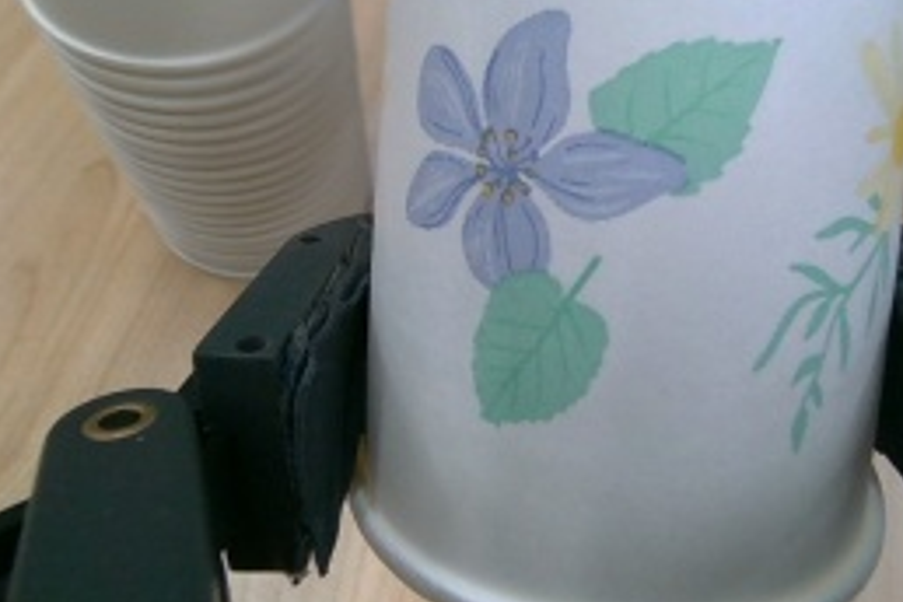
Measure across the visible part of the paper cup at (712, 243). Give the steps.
Physical size ≈ 5.3 cm
Edge pixels: (377, 220), (894, 256)
Size in pixels = √((894 − 377)² + (256 − 220)²) = 518 px
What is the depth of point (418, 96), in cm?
7.3
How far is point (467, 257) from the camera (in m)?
0.071
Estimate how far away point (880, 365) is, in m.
0.080
